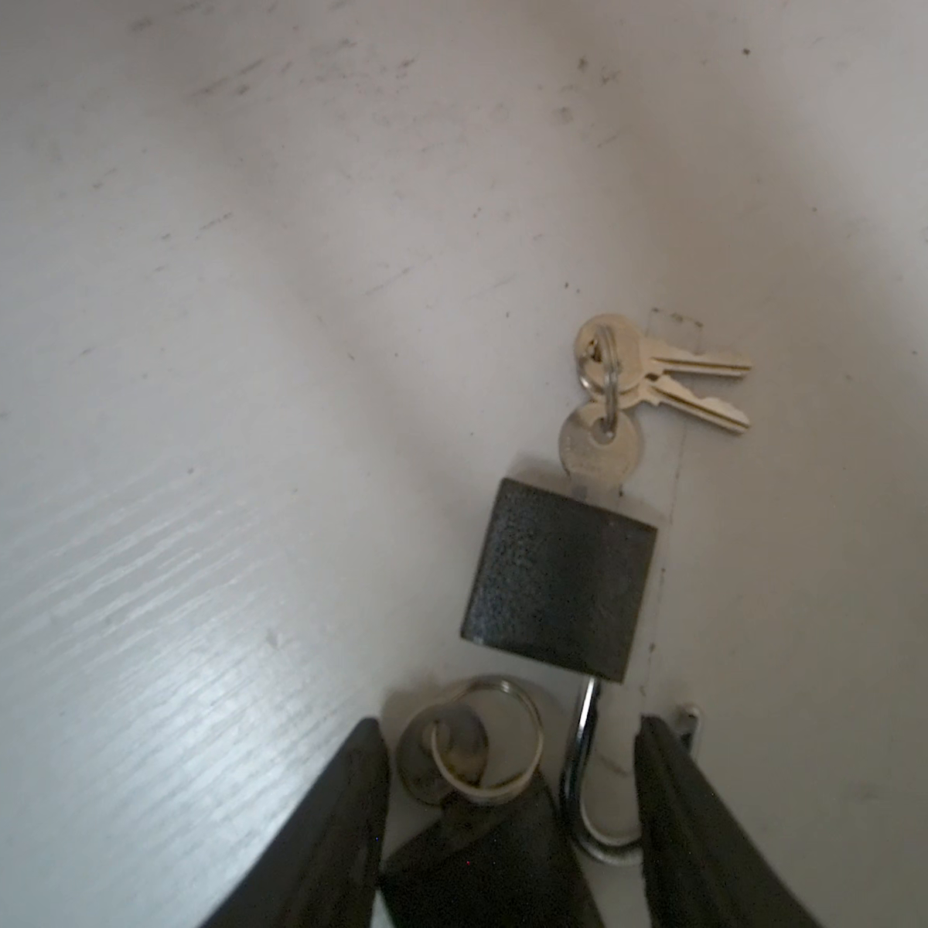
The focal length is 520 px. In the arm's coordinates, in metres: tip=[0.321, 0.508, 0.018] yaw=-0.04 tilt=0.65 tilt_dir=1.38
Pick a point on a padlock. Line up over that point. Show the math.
Padlock: pixel (556, 578)
Spot straight below the gripper: (505, 737)
Offset right in the picture ≈ 0.008 m
Offset up in the picture ≈ 0.028 m
Picture right, in the arm's axes = (cos(yaw), sin(yaw)) = (cos(-0.04), sin(-0.04)) = (0.999, -0.040)
Picture up, in the arm's axes = (-sin(yaw), cos(yaw)) = (0.040, 0.999)
Move = offset right · picture right + offset up · picture up = 0.008 · (0.999, -0.040) + 0.028 · (0.040, 0.999) = (0.009, 0.028) m
Goal = tip + move = (0.321, 0.508) + (0.009, 0.028) = (0.330, 0.536) m
Length of the move = √(0.009² + 0.028²) = 0.029 m
Already lined up (within 0.02 m)? 0.029 ≥ 0.02, so no
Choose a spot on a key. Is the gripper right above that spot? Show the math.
Key: pixel (593, 455)
Spot straight below the gripper: (505, 737)
Offset right in the picture ≈ 0.017 m
Offset up in the picture ≈ 0.051 m
Picture right, in the arm's axes = (cos(yaw), sin(yaw)) = (cos(-0.04), sin(-0.04)) = (0.999, -0.040)
Picture up, in the arm's axes = (-sin(yaw), cos(yaw)) = (0.040, 0.999)
Move = offset right · picture right + offset up · picture up = 0.017 · (0.999, -0.040) + 0.051 · (0.040, 0.999) = (0.019, 0.050) m
Goal = tip + move = (0.321, 0.508) + (0.019, 0.050) = (0.340, 0.558) m
Length of the move = √(0.019² + 0.050²) = 0.053 m
Lined up (within 0.02 m)? 0.053 ≥ 0.02, so no
